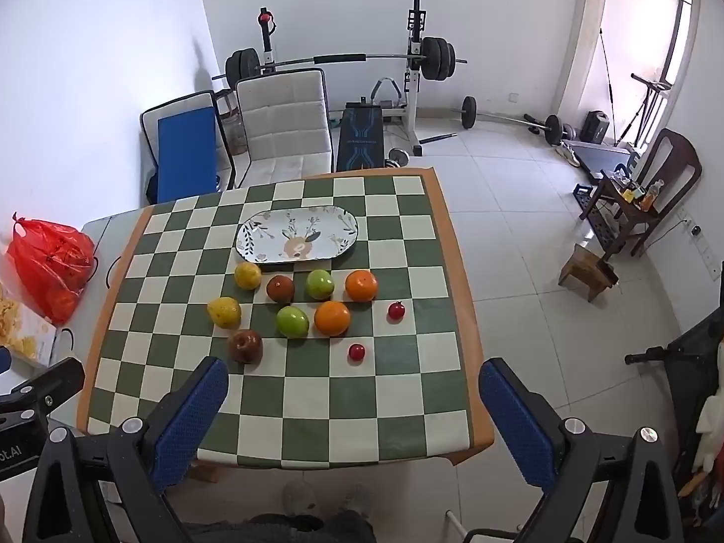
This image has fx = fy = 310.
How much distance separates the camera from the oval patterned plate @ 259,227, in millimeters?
around 711 millimeters

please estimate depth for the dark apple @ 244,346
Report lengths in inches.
around 19.6 inches

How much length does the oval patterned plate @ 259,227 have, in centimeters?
around 28.5 centimeters

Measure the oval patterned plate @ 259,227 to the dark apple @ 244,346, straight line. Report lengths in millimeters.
around 319 millimeters

